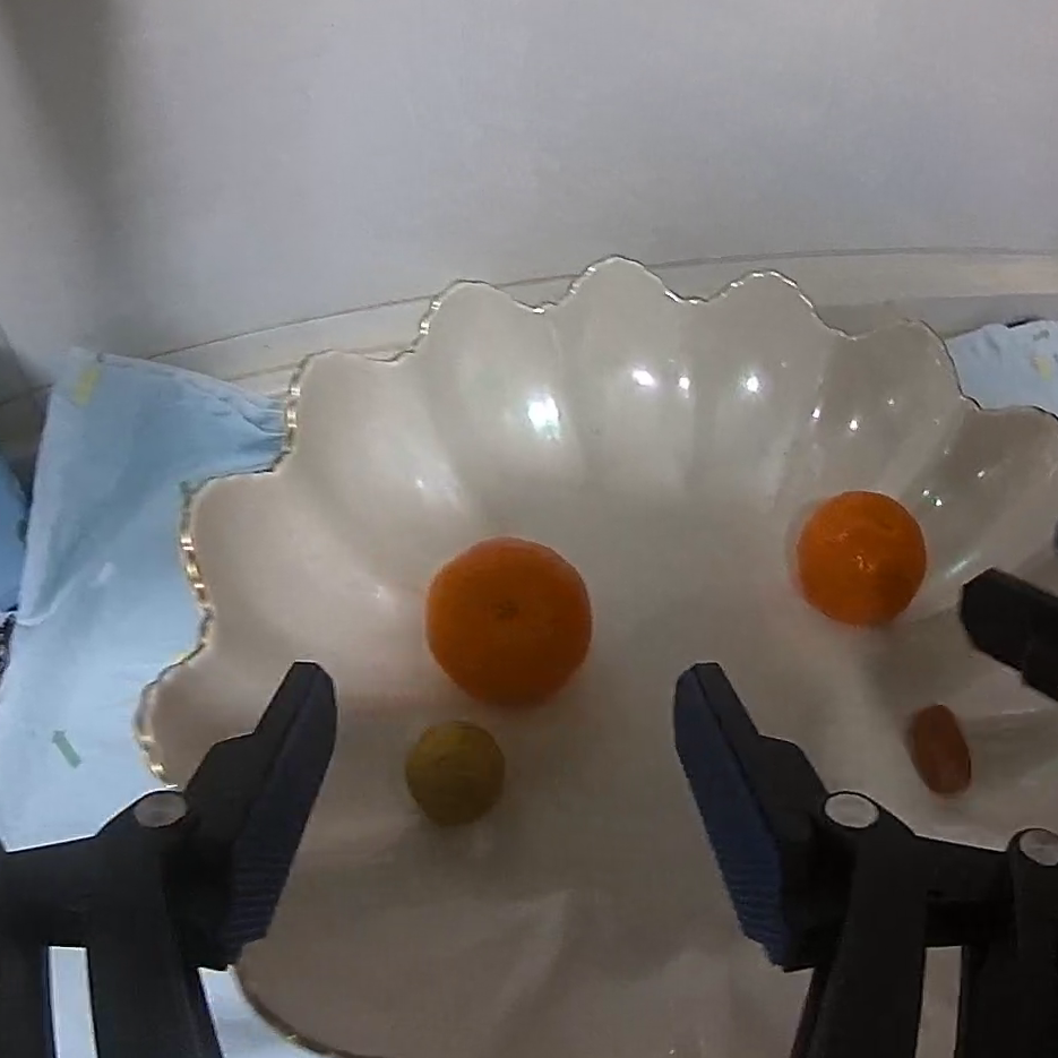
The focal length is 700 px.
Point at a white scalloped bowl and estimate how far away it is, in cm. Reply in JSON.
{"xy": [553, 956], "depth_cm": 13.9}
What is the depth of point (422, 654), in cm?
20.5
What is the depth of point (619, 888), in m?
0.16
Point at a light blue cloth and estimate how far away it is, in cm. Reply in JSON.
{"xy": [131, 436], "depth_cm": 22.9}
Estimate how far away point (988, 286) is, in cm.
30.9
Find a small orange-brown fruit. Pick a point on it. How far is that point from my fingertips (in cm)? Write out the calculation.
Where the fingertips would meet: pixel (503, 679), depth ≈ 13.1 cm
Small orange-brown fruit: pixel (509, 625), depth ≈ 17.8 cm
Forward = object depth − fingertip depth = 17.8 − 13.1 = 4.7 cm
Right of the fingertips ≈ 0.2 cm
Down from the fingertips ≈ -0.2 cm
Straight-line distance = √(forward² + right² + down²) = √(4.7² + 0.2² + (-0.2)²) = 4.7 cm
